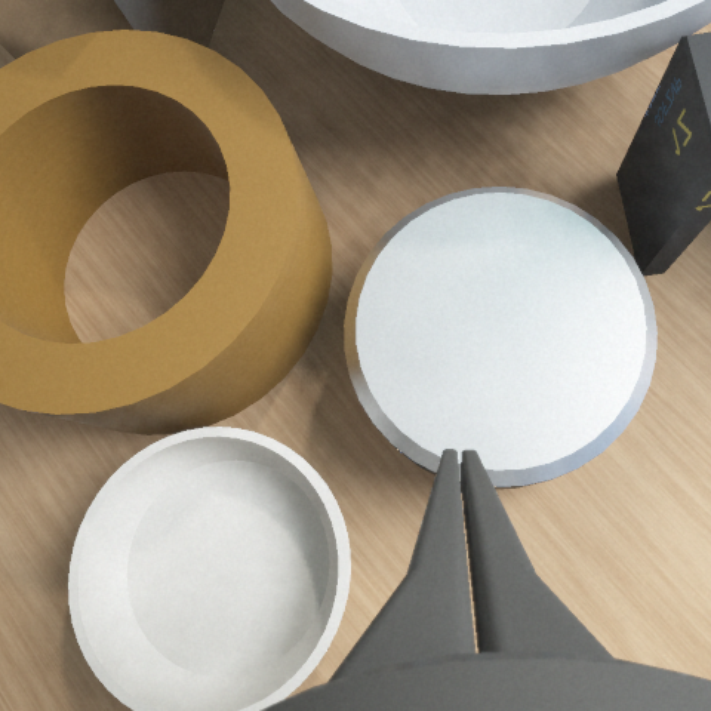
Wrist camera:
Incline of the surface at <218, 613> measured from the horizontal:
0 deg
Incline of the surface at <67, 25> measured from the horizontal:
90 deg
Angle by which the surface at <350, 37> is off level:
83 deg
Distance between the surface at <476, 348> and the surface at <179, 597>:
0.11 m
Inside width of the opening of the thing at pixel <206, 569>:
0.07 m
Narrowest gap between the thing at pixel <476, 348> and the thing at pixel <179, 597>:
0.02 m
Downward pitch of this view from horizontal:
74 deg
